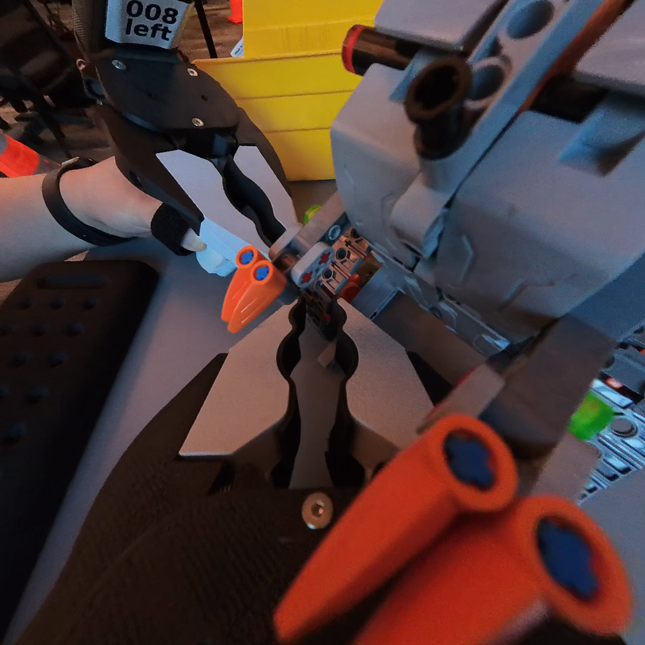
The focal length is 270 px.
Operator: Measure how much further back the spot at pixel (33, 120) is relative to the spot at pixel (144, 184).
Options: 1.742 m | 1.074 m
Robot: 1.742 m
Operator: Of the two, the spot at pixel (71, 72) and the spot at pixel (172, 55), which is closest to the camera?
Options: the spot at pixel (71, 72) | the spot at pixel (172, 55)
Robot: the spot at pixel (172, 55)
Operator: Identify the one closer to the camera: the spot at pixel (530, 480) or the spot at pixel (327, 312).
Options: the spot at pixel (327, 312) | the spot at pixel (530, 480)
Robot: the spot at pixel (530, 480)
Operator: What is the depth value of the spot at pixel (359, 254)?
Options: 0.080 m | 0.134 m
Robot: 0.134 m
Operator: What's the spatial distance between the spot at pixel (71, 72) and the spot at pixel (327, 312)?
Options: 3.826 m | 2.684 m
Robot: 2.684 m
